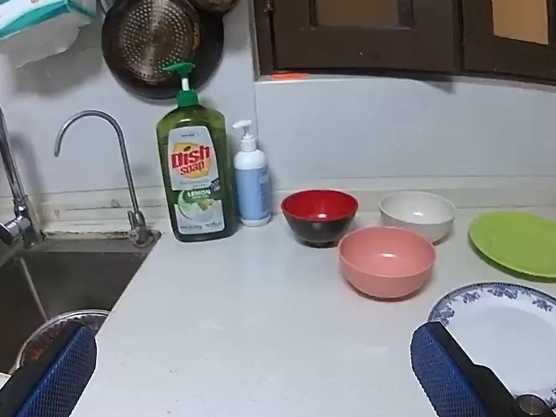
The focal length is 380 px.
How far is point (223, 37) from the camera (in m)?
0.618
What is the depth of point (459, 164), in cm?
66.5
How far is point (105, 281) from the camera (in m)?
0.703
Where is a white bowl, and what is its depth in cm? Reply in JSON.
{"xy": [421, 212], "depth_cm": 62.3}
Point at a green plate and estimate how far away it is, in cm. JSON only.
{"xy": [525, 243], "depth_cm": 52.9}
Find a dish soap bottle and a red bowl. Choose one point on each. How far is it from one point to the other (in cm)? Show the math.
Dish soap bottle: pixel (197, 176), depth ≈ 60.0 cm
Red bowl: pixel (314, 223), depth ≈ 55.0 cm
Offset in the image plane ≈ 19.3 cm
Depth offset = 60.0 - 55.0 = 5.0 cm
Straight-line distance = sqrt(offset in the image plane^2 + depth offset^2) = sqrt(19.3^2 + 5.0^2) = 19.9 cm
